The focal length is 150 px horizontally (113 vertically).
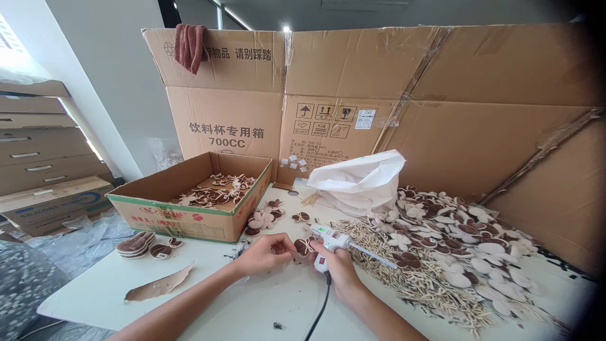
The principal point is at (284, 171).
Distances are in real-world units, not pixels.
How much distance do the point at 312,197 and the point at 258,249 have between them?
1.291ft

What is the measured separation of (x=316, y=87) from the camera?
0.501 metres

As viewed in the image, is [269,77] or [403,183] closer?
[269,77]

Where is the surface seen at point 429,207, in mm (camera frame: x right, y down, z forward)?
(555, 185, 573)

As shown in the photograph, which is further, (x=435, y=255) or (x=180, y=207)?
(x=435, y=255)

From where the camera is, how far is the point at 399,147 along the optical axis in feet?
1.866

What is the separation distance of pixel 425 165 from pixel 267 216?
26.38 inches

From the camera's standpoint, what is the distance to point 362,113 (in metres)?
0.516

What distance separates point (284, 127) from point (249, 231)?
0.511m

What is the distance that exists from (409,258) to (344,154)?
1.489 ft

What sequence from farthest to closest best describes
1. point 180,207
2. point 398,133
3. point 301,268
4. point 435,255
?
1. point 398,133
2. point 435,255
3. point 301,268
4. point 180,207

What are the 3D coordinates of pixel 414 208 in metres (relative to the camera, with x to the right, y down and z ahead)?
(0.477, 0.184, 0.550)

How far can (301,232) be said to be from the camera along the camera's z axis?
47.5 centimetres

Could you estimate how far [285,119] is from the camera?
1.933ft

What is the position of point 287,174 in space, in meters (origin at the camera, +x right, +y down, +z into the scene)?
(0.014, 0.021, 0.715)

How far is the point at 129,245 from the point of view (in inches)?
13.87

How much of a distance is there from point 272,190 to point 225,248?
1.146ft

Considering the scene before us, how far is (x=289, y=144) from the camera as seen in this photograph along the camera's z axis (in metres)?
0.643

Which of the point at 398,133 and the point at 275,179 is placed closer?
the point at 398,133

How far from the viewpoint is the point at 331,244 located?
354 mm

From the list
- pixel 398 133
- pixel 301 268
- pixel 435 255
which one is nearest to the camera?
pixel 301 268

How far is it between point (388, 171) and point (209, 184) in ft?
2.162

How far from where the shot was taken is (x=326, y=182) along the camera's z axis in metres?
0.557
